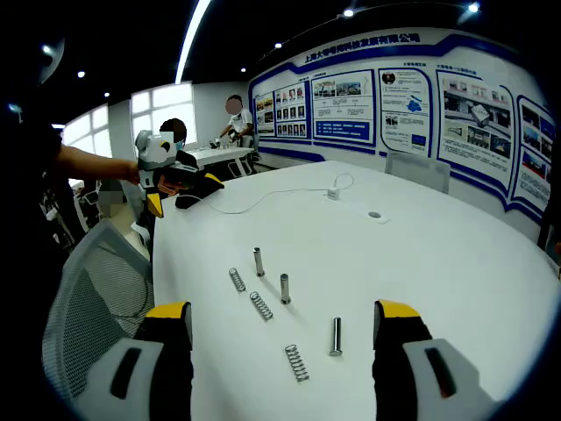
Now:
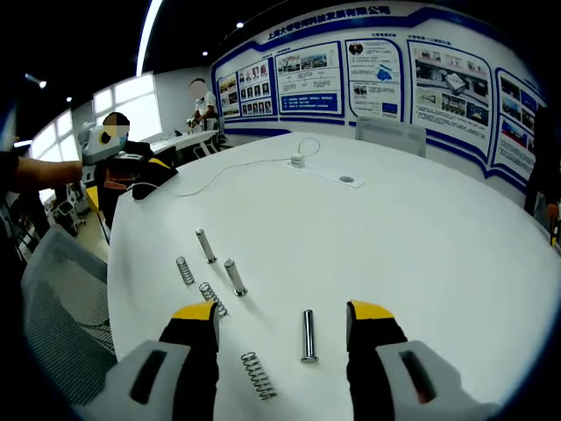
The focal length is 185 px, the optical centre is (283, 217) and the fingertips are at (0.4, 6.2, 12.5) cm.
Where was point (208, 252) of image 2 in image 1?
[259, 267]
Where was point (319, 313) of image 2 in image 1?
[346, 320]
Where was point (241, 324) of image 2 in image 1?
[284, 325]
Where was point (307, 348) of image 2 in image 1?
[334, 345]
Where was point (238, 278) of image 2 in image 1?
[287, 289]
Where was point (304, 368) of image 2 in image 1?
[332, 360]
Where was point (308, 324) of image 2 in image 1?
[337, 328]
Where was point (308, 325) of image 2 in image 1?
[337, 328]
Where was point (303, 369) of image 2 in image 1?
[331, 361]
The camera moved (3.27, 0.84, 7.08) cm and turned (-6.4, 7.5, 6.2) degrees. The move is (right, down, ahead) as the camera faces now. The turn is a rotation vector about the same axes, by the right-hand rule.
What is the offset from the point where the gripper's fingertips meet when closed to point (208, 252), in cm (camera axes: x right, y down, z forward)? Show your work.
In image 1: (259, 267)
Lens distortion: too large to triangulate
Estimated depth ≈ 24.8 cm
Right of the camera ≈ -10.9 cm
Down from the camera ≈ 5.0 cm
From the fingertips = (right, down, depth) − fingertips = (-10.9, 5.0, 24.8) − (0.4, 6.2, 12.5) = (-11.3, -1.2, 12.3) cm
Would the fingertips close on that exact spot? no
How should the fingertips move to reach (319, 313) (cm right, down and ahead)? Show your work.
In image 1: (346, 320)
Lens distortion: too large to triangulate
Estimated depth ≈ 18.4 cm
Right of the camera ≈ 4.0 cm
Down from the camera ≈ 10.6 cm
From the fingertips = (right, down, depth) − fingertips = (4.0, 10.6, 18.4) − (0.4, 6.2, 12.5) = (3.6, 4.4, 5.9) cm
Would the fingertips close on that exact spot? no
